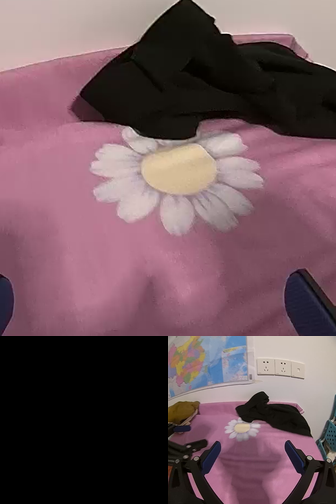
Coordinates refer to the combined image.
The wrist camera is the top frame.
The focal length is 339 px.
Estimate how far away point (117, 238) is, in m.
0.209
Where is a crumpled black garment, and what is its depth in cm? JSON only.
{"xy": [234, 89], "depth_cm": 28.4}
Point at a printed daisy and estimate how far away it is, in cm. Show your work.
Location: (179, 182)
Endpoints: (107, 179), (261, 187)
Span in pixels = √((261 - 107)² + (187 - 179)²) = 154 px
Real span ≈ 11.5 cm
Depth = focal length × real span / span in pixels = 339 × 11.5 / 154 = 25.3 cm
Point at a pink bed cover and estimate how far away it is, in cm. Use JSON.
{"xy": [15, 220], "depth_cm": 21.8}
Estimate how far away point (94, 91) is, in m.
0.298
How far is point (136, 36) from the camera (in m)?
0.301
